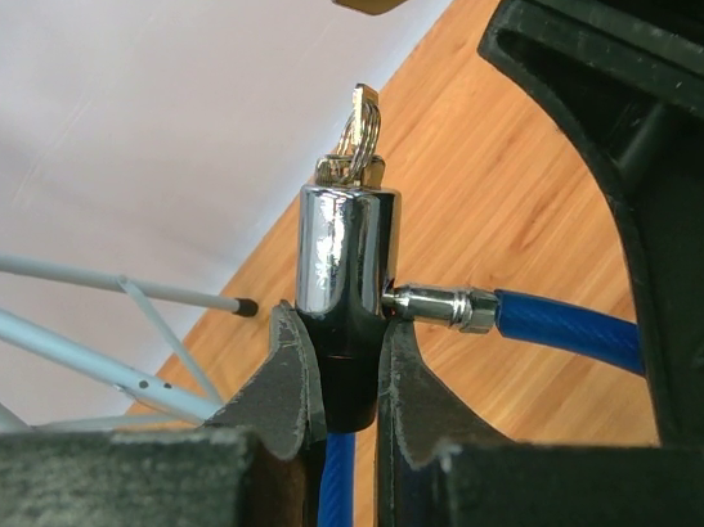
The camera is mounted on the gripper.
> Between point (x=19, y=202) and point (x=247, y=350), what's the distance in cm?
~29.6 centimeters
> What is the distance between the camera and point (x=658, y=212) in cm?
~11.1 centimeters
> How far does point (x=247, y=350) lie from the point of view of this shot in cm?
~56.4 centimeters
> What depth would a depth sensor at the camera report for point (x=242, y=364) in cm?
~55.8 centimeters
